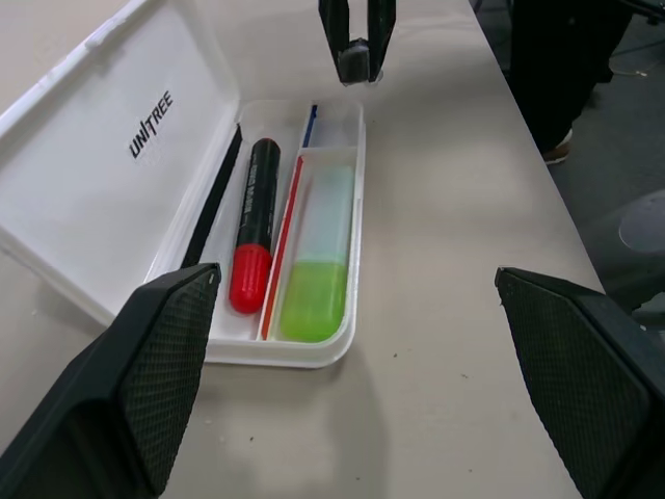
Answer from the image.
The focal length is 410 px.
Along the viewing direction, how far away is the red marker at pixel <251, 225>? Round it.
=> Roughly 0.21 meters.
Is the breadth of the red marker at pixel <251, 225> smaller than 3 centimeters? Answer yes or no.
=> yes
